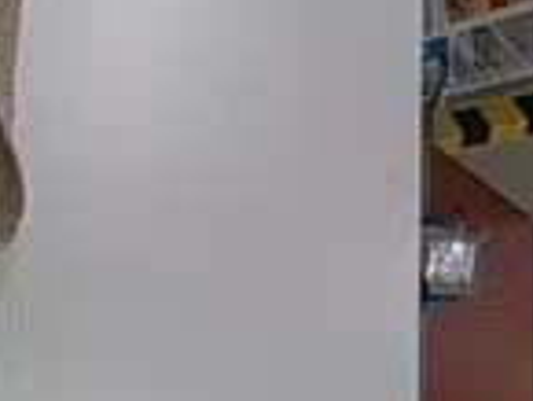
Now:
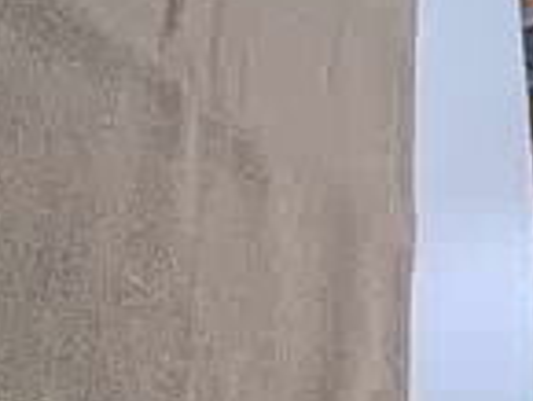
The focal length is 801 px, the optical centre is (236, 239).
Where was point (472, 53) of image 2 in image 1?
[353, 62]
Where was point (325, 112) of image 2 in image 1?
[134, 129]
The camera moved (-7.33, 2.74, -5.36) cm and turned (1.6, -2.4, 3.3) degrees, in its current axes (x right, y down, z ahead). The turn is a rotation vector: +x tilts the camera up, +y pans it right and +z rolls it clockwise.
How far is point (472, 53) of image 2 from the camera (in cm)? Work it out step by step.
In image 1: (353, 62)
Lens distortion: small
With the camera's turn undone = (353, 62) rotated by (-1.6, 2.4, -3.3) degrees = (377, 77)
Parallax in x = 377 − 472 = -95 px
Pixels from centre = 377 − 236 = 141 px
Depth = (focal length × move right − pixels from centre × move ahead) ÷ parallax = (801 × (-7.33) − 141 × (-5.36)) ÷ (-95) = (-5871.33 − (-755.76)) ÷ (-95) = -5115.57 ÷ (-95) = 53.8 cm
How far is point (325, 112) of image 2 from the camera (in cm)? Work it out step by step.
In image 1: (134, 129)
Lens distortion: small
With the camera's turn undone = (134, 129) rotated by (-1.6, 2.4, -3.3) degrees = (163, 157)
Parallax in x = 163 − 325 = -162 px
Pixels from centre = 163 − 236 = -73 px
Depth = (focal length × move right − pixels from centre × move ahead) ÷ parallax = (801 × (-7.33) − (-73) × (-5.36)) ÷ (-162) = (-5871.33 − 391.28) ÷ (-162) = -6262.61 ÷ (-162) = 38.7 cm
